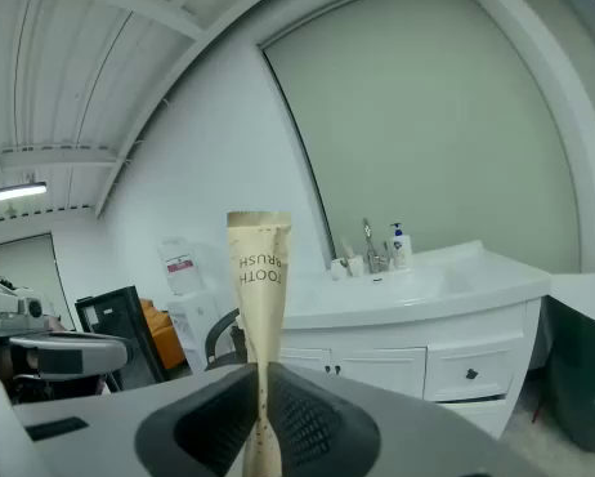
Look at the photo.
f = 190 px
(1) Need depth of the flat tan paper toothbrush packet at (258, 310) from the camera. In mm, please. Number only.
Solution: 107
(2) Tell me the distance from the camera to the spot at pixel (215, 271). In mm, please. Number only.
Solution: 1406
